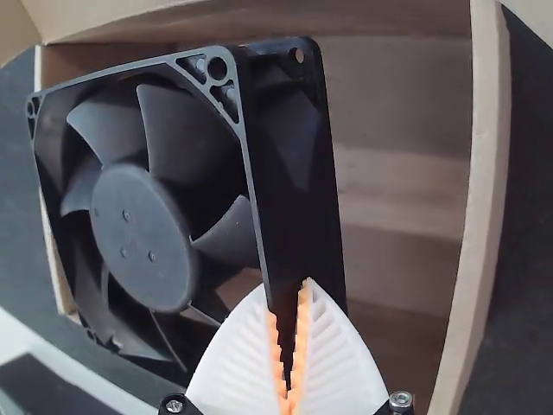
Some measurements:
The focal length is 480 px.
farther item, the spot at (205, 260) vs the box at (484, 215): the spot at (205, 260)
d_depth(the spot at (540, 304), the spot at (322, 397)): 67 millimeters
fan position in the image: (147, 233)
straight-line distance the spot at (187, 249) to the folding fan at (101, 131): not in the image
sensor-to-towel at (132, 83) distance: no towel in this image
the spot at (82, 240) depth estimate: 183 millimeters
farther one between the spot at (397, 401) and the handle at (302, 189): not in frame
